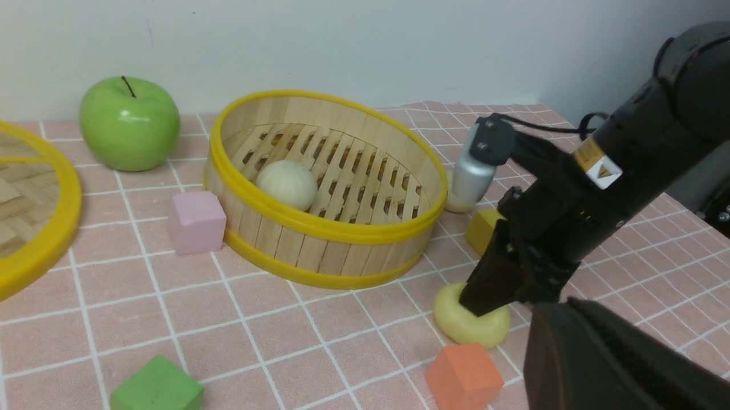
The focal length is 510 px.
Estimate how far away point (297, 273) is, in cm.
41.6
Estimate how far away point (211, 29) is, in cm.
51.3
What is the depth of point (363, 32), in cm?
61.9
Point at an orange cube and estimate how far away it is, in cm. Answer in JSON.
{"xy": [465, 380], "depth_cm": 34.7}
